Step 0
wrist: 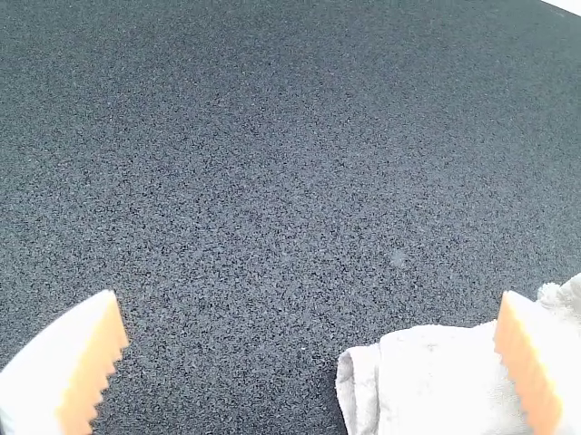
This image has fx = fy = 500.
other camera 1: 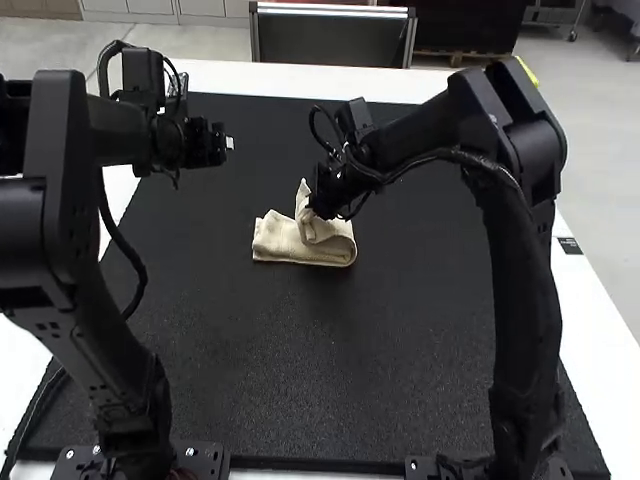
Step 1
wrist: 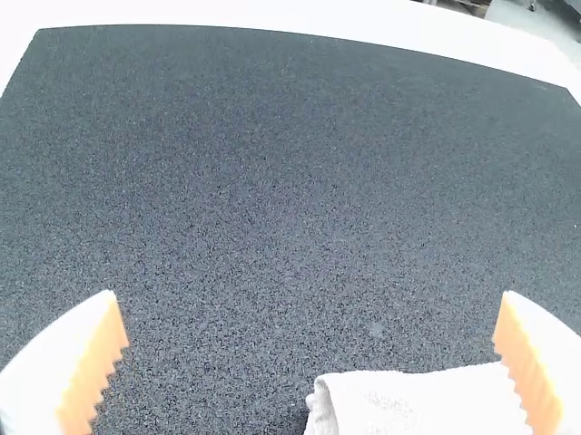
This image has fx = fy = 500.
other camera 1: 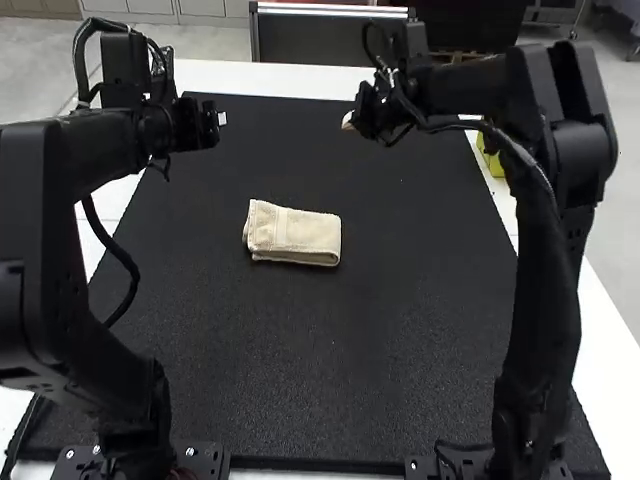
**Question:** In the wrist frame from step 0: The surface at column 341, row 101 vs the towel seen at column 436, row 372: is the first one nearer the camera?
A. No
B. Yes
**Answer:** A

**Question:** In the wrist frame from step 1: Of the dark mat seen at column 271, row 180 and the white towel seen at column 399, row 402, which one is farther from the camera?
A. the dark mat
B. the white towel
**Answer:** A

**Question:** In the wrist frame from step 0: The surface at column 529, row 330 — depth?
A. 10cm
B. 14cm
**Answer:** A

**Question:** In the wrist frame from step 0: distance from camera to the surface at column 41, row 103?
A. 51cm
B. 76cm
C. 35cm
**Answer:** C

